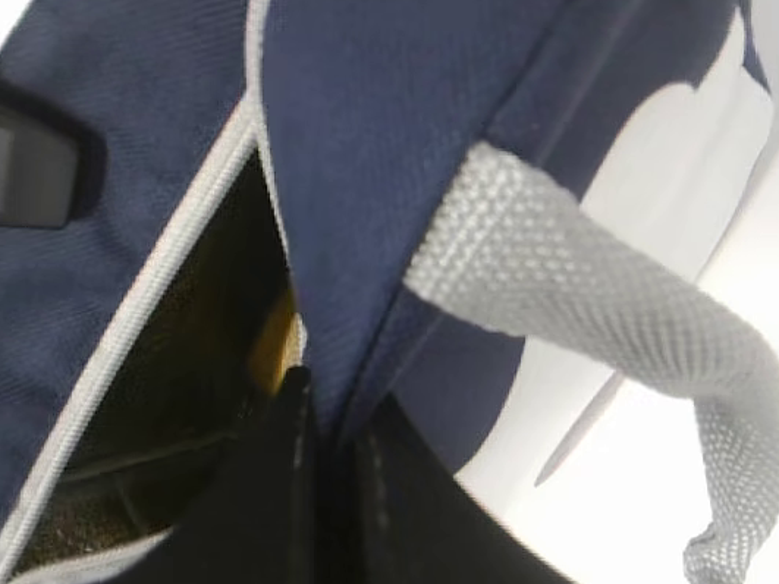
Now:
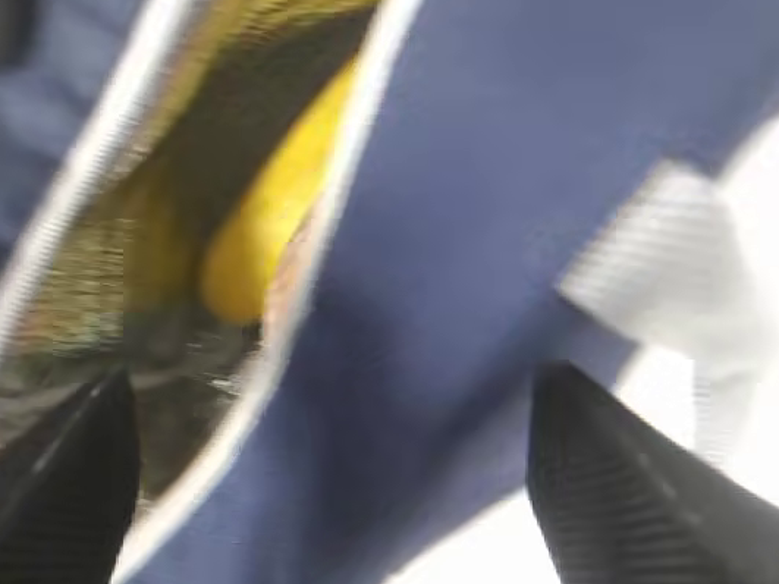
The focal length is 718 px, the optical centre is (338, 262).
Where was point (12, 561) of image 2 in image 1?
on the gripper
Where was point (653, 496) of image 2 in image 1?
on the gripper
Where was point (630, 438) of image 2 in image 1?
on the gripper
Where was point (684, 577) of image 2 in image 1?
on the gripper
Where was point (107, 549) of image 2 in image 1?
on the gripper
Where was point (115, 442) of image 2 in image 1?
on the gripper
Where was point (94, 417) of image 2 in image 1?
on the gripper
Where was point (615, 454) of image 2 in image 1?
on the gripper
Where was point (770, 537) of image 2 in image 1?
on the gripper
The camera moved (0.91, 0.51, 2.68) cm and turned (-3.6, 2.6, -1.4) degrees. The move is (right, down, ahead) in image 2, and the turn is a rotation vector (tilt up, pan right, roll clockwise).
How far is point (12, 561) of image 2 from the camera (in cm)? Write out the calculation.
Same point in image 1: it moves with the camera, so can't triangulate
Estimated depth ≈ 7.6 cm
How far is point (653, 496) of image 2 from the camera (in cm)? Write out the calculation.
Same point in image 1: it moves with the camera, so can't triangulate
Estimated depth ≈ 8.0 cm
